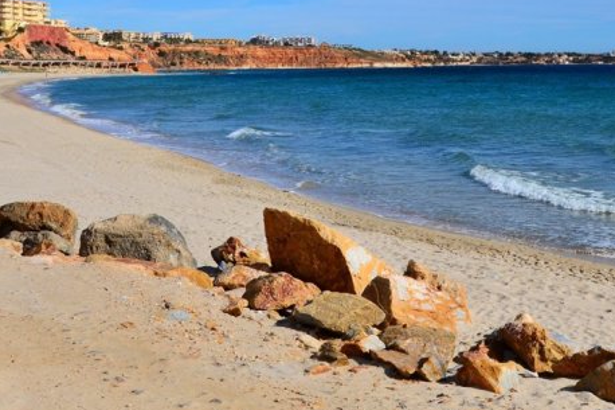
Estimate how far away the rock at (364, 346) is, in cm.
692.6
